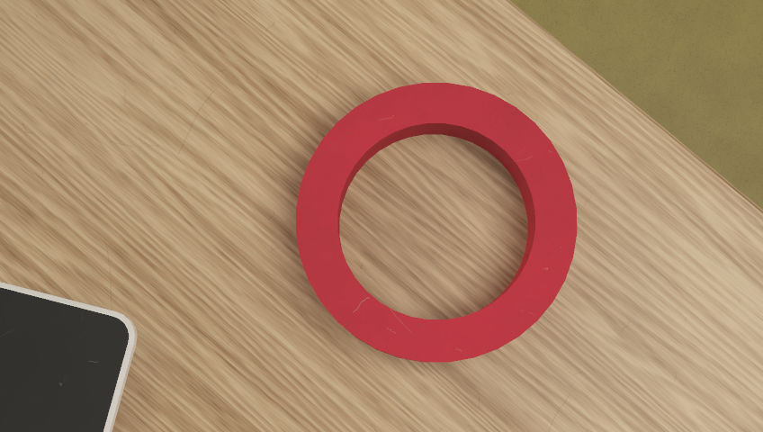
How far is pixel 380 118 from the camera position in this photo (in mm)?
481

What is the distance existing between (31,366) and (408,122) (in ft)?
0.57

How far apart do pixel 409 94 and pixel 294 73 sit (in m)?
0.05

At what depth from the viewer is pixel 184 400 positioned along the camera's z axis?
492 mm

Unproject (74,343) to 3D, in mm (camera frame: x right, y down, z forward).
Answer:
(-120, 50, 486)

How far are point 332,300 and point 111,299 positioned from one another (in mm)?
92

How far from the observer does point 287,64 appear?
0.51 m

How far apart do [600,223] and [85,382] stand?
21.3 cm

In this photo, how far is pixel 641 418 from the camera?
49.2cm

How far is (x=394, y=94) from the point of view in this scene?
0.48m

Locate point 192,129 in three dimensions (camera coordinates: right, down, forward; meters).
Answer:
(-0.077, -0.035, 0.505)

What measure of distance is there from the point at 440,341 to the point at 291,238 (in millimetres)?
76

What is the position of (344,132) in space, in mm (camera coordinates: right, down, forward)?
(-14, -32, 480)

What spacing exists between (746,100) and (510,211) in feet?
3.17

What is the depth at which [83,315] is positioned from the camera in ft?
1.60

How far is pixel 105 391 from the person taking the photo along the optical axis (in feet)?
1.59

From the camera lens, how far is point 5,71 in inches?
19.96

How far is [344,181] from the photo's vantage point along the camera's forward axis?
478 mm
